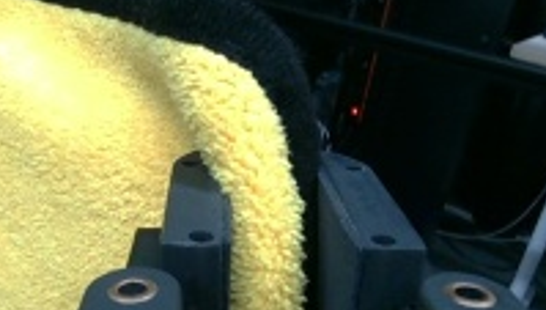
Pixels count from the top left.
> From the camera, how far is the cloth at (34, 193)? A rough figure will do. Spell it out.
twelve centimetres
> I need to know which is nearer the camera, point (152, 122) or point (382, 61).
point (152, 122)
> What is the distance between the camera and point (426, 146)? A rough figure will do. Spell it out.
one hundred sixty-eight centimetres
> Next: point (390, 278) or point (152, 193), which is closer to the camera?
point (390, 278)
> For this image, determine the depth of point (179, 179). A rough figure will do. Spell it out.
nine centimetres
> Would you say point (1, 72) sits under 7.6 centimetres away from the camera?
nope
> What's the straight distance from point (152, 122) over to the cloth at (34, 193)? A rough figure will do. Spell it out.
four centimetres
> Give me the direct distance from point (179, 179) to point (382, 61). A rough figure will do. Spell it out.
one hundred ninety-four centimetres
